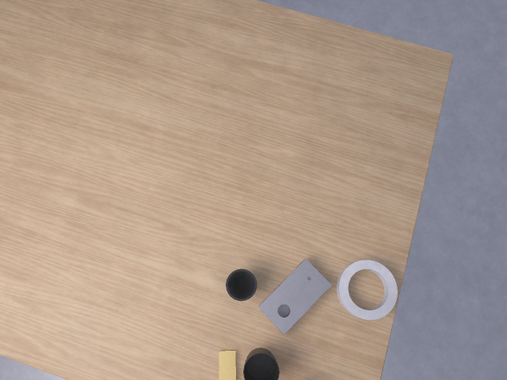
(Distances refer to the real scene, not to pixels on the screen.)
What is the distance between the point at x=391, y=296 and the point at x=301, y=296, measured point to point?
17 cm

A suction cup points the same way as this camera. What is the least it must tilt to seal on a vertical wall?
76°

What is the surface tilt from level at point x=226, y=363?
0°

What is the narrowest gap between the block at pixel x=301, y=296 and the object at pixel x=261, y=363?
4 cm

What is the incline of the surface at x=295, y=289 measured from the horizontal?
0°

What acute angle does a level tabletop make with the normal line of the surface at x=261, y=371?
90°

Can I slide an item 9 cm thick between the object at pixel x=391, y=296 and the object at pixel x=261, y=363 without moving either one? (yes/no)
yes

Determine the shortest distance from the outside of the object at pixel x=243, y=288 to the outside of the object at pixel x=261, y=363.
9 cm

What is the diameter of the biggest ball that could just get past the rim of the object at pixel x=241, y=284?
5 cm

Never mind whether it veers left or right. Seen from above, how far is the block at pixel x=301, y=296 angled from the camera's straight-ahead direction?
46°

